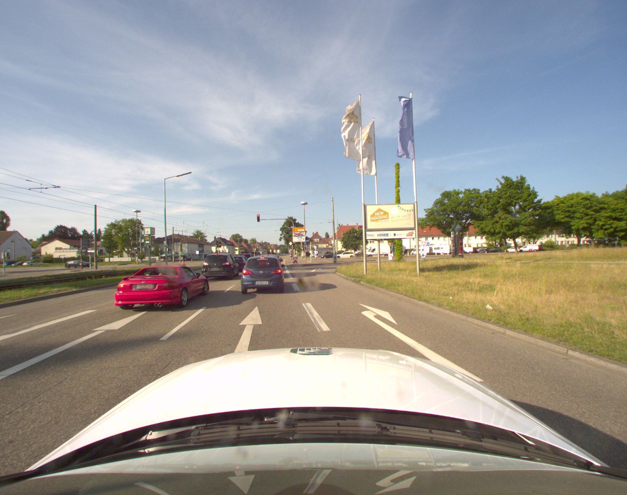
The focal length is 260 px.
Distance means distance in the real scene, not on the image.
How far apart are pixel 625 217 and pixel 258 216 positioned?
5051cm

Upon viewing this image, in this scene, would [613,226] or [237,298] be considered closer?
[237,298]

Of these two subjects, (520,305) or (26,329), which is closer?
(26,329)

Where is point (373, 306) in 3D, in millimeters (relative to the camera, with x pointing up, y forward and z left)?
(-1697, 7568, -1747)

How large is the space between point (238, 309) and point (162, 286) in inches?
83.4

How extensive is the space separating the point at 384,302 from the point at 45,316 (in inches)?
365

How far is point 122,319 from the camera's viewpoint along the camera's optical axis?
6126 millimetres

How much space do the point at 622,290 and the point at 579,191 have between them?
4440 centimetres

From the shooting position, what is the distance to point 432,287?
10.8 metres

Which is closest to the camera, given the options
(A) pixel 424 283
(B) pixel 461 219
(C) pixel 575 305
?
(C) pixel 575 305

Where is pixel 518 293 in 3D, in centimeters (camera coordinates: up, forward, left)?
(-144, 835, -650)

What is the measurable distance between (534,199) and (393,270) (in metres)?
30.3

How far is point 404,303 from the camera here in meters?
8.04

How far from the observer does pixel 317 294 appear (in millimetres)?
9893

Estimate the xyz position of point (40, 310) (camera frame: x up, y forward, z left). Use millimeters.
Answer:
(-1757, 7102, 7698)

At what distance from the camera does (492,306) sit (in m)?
6.60

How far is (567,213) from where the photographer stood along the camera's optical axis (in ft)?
127

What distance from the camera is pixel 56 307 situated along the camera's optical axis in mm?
7651

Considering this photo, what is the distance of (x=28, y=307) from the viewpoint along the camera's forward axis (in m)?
7.65

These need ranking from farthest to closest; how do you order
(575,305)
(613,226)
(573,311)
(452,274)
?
(613,226)
(452,274)
(575,305)
(573,311)

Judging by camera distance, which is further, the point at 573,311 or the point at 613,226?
the point at 613,226

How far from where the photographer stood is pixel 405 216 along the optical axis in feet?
51.8

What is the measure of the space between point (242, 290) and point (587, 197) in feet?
163
